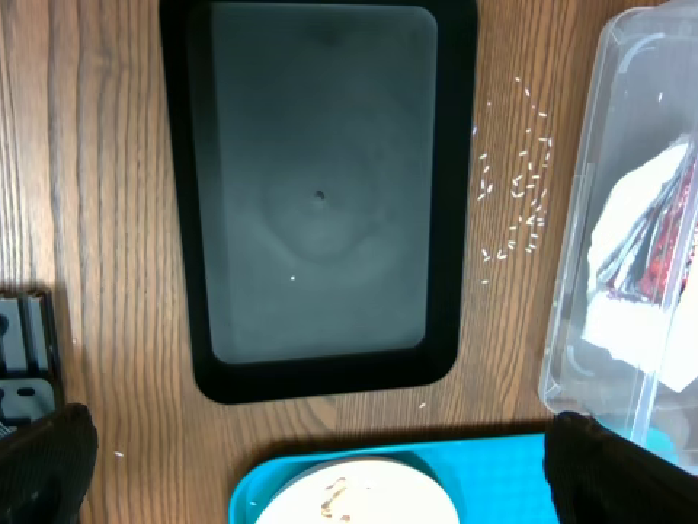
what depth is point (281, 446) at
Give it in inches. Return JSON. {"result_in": 15.0}
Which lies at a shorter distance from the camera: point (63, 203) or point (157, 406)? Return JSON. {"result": "point (63, 203)"}
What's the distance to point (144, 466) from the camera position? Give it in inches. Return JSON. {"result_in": 14.1}
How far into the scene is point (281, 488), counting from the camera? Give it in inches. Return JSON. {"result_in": 14.7}
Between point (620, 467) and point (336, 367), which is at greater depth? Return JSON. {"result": "point (336, 367)"}
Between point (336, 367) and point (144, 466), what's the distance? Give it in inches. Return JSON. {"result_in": 6.6}
